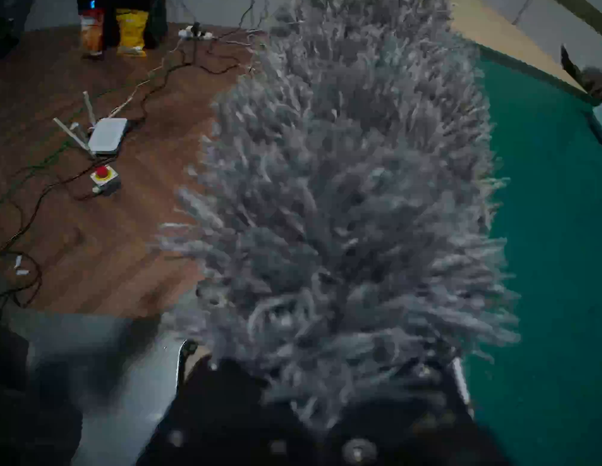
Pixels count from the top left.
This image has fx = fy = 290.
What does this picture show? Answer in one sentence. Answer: A shaggy grey object fills the middle of the view, with a brown wood-patterned surface holding cables and small devices on the left and a green surface on the right.
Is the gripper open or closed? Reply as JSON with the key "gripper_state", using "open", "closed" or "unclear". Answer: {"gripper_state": "unclear"}
Which has the lower depth value, the spot at (575, 77) or the point located at (581, 261)? Answer: point located at (581, 261)
how far apart the spot at (190, 105) and the point located at (581, 261)
Measure in cm. Number only. Answer: 153.5
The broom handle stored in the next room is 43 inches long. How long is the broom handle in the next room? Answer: The broom handle is 43 inches long.
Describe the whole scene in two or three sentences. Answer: A fluffy grey item stretches from the dark hardware at the bottom of the view up to the top. To its left is a brown wood-patterned surface with a white device with antennas, a red button on a small box, tangled cables and some snack-like packets at the back. To its right is a plain green surface with a pale wooden-looking edge beyond it.
